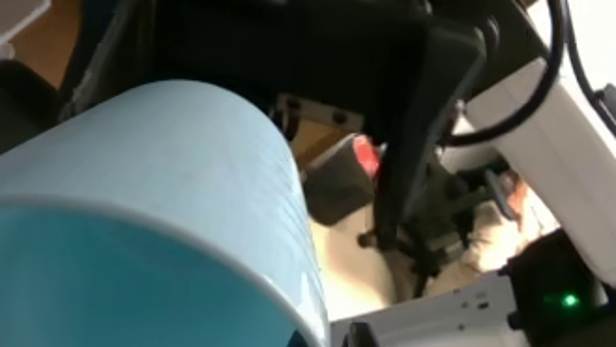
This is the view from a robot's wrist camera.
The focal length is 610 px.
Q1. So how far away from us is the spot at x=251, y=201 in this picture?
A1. I'd say 0.098 meters.

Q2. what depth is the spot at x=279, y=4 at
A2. 0.217 meters.

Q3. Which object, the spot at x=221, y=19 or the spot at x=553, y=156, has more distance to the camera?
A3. I'd go with the spot at x=553, y=156.

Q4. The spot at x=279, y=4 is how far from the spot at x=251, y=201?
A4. Roughly 0.136 meters in a straight line.

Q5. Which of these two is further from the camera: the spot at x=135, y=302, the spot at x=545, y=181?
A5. That's the spot at x=545, y=181.

